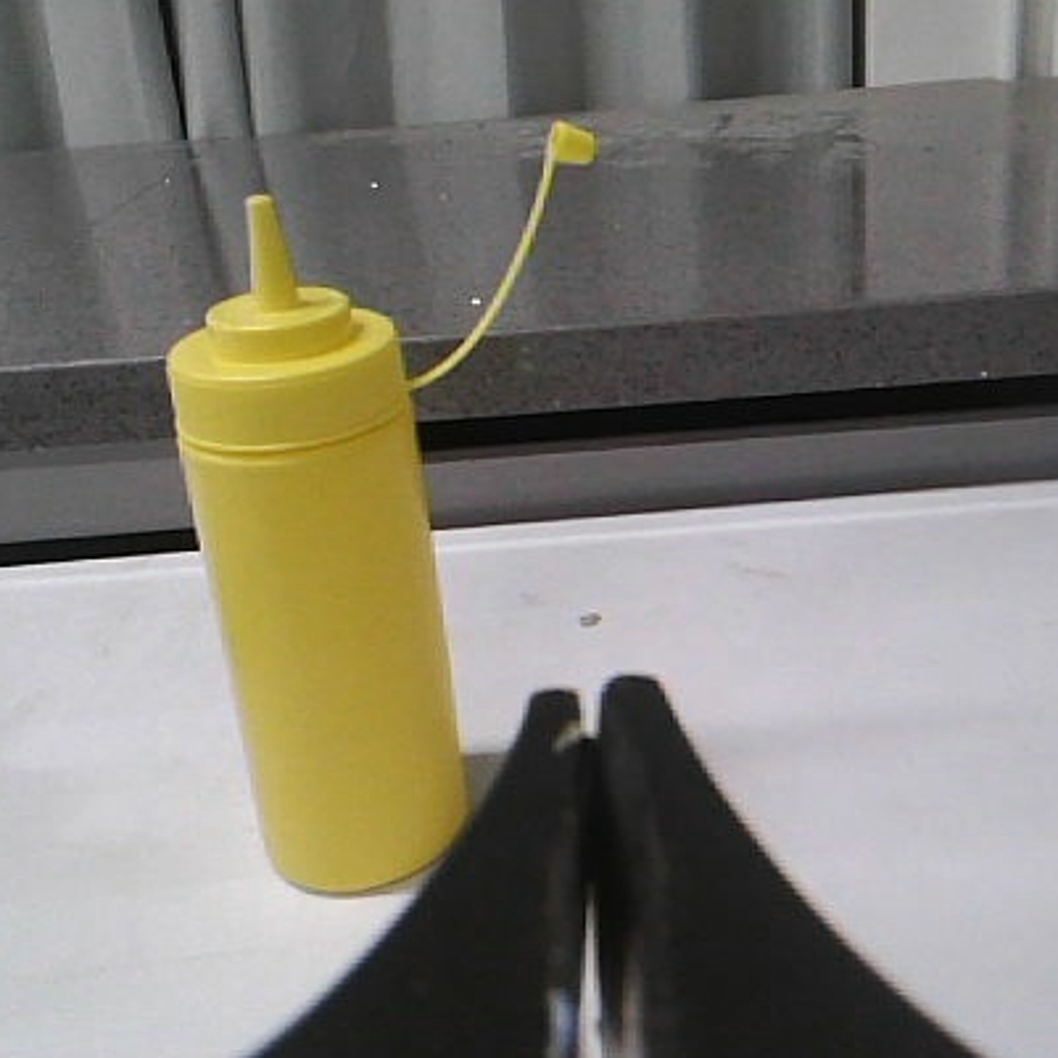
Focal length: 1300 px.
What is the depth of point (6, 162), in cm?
108.9
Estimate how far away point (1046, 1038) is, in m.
0.32
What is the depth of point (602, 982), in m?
0.10
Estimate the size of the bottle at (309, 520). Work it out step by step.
Real span ≈ 20.1 cm
Opposite edges: (260, 196), (366, 887)
Span in the image = √((366 − 260)² + (887 − 196)²) = 699 px
